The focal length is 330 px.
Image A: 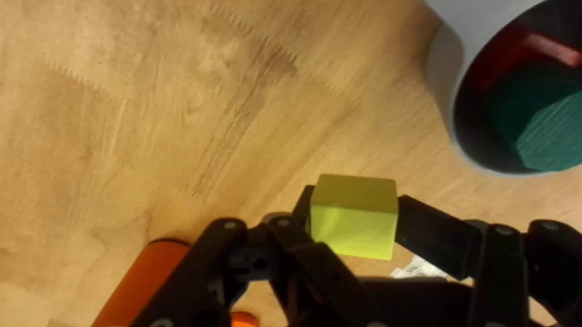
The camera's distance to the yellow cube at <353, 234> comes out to 13.6 centimetres.
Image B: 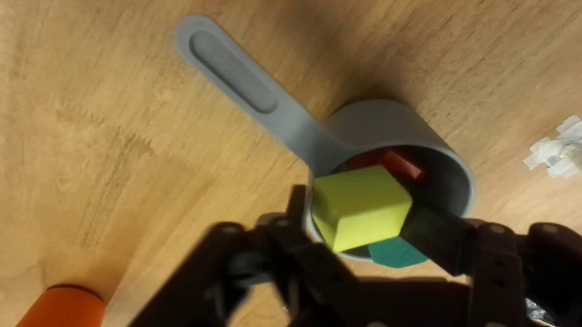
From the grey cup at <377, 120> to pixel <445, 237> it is 7.5 centimetres.
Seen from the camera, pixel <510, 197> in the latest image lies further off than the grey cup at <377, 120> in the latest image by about 8.0 centimetres.
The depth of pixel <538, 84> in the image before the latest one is 14.4 centimetres.
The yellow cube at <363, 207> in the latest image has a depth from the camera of 14.4 centimetres.
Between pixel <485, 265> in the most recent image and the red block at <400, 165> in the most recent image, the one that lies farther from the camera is the red block at <400, 165> in the most recent image.
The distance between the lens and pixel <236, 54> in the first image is 19.1 centimetres.
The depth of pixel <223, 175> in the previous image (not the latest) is 24.5 centimetres.
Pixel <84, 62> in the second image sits 18.1 centimetres from the camera.
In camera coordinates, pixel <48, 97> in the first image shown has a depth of 21.1 centimetres.
